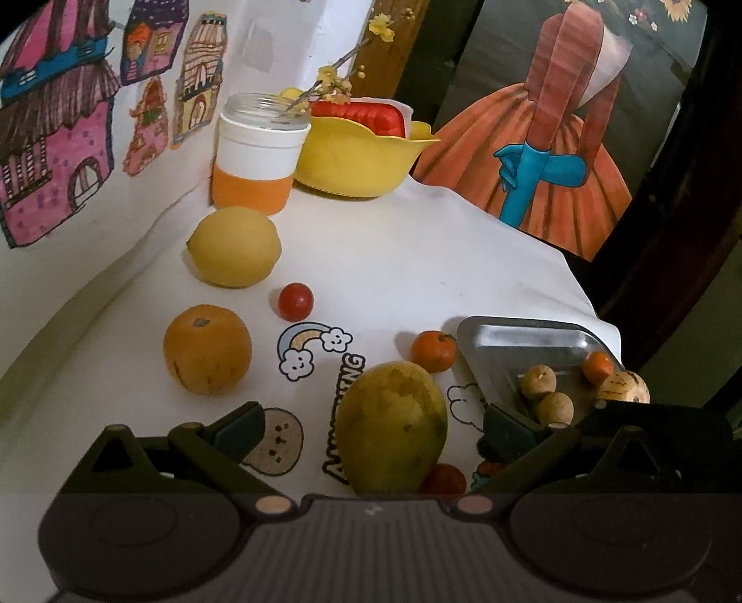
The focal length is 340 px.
Prompt: From the camera's viewpoint, does the cherry tomato seen at [296, 302] sit closer or farther than the yellow-green mango seen at [392, 427]?
Response: farther

Prompt: To bring the orange-banded cup seen at [258, 153] to the yellow-green mango seen at [392, 427], is the motion to the right or to the left in the image?
Response: right

Prompt: Measured from the camera, is the yellow-green mango seen at [392, 427] farther or closer than the orange-banded cup seen at [258, 153]?
Response: closer

Prompt: Does the cherry tomato seen at [296, 302] come in narrower than 10 mm? Write 1 for yes and 0 for no.
Response: 0

